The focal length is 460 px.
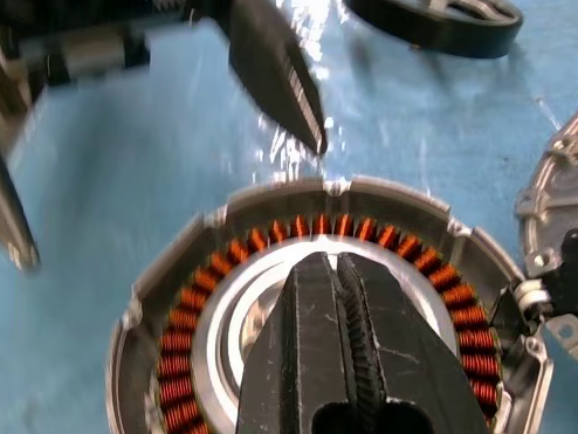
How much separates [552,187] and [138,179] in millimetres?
158

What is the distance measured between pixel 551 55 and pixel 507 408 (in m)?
0.208

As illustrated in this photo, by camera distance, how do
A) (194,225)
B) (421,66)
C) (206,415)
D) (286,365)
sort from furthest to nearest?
(421,66) → (194,225) → (206,415) → (286,365)

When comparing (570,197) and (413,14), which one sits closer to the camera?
(570,197)

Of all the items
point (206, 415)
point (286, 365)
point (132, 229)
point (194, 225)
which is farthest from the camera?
point (132, 229)

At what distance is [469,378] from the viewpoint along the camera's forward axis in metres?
0.103

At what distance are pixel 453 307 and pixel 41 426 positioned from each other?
0.393 feet

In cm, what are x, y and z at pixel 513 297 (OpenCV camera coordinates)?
(5.0, 1.8, 10.5)

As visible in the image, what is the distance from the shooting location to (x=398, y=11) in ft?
0.702

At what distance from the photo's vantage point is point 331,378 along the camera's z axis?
0.061m

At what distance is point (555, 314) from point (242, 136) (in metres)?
0.153

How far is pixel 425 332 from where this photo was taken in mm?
70

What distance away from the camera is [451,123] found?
0.682 ft

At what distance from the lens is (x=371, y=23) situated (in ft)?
0.734

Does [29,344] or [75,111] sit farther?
[75,111]

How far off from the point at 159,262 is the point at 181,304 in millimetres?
12

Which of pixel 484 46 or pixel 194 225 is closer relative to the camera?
pixel 194 225

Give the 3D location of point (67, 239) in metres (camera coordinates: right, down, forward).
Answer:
(-0.088, 0.009, 0.181)

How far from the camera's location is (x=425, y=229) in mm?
126

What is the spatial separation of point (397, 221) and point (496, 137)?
0.098m

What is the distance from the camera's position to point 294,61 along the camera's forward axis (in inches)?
5.03

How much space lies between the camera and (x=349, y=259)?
9.7 centimetres

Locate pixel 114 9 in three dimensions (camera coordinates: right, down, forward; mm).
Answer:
(-56, -67, 148)
